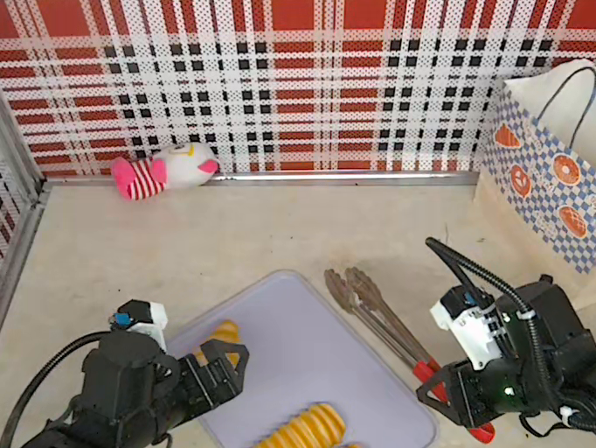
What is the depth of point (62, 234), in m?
1.179
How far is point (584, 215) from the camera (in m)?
0.909
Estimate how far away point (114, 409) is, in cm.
57.8
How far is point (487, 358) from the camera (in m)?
0.699
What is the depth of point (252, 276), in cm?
109.2
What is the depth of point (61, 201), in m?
1.223
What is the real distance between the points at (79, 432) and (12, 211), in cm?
76.0
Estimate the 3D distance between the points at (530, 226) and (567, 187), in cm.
11.7
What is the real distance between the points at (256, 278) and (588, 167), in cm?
54.3
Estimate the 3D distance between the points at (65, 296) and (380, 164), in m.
0.633
